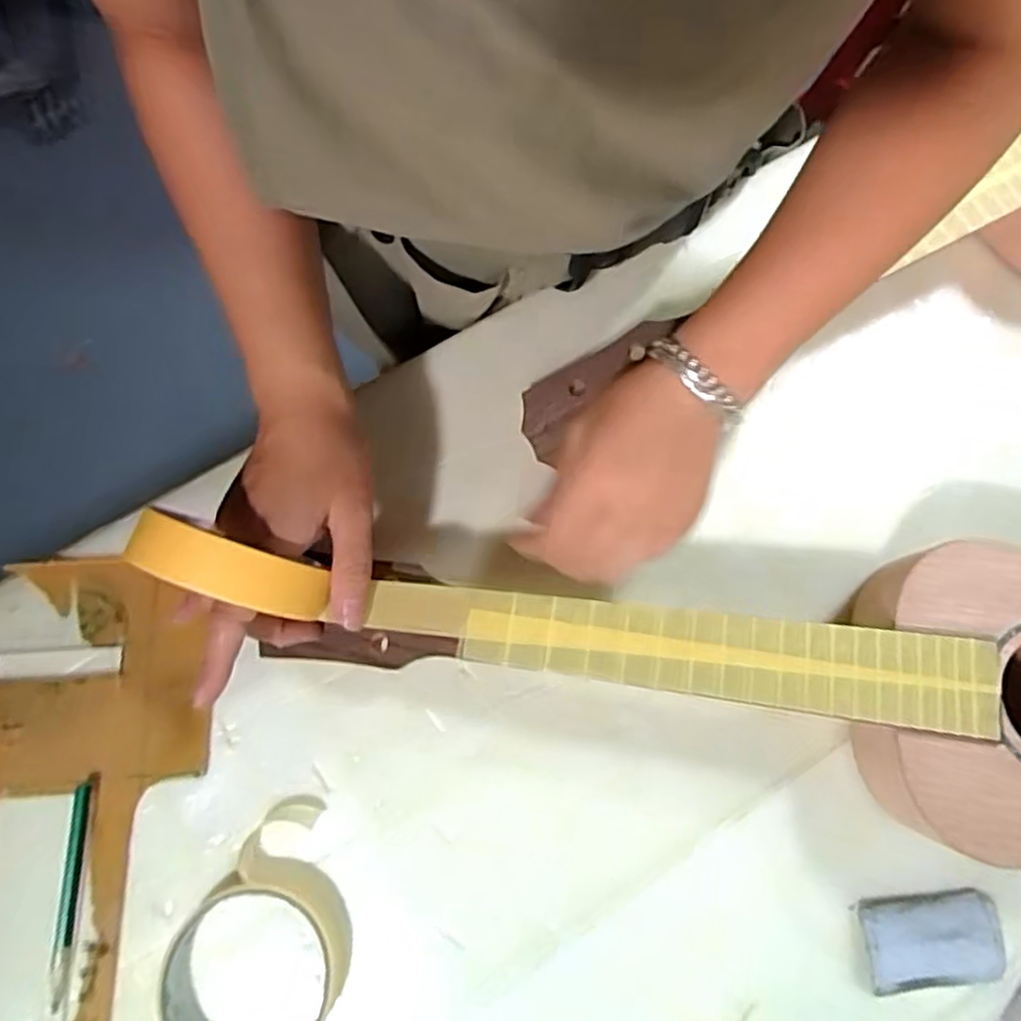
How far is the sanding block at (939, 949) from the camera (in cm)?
36.0
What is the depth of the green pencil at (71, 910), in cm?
35.6
